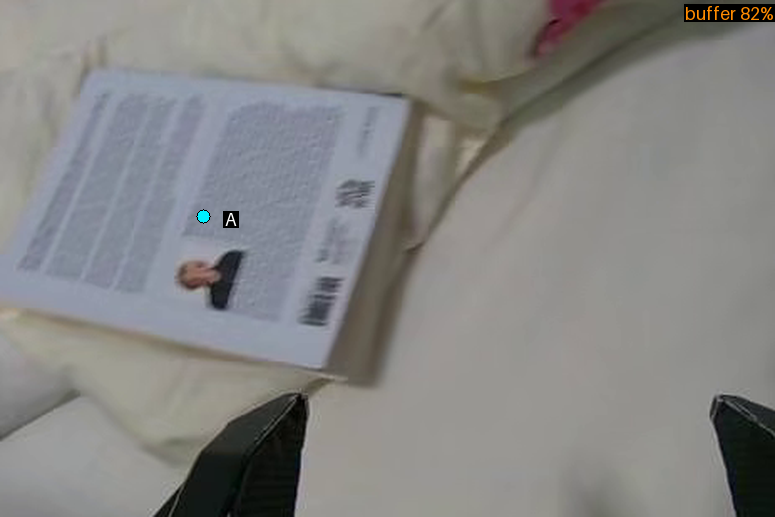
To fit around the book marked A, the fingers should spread 13.7 cm.
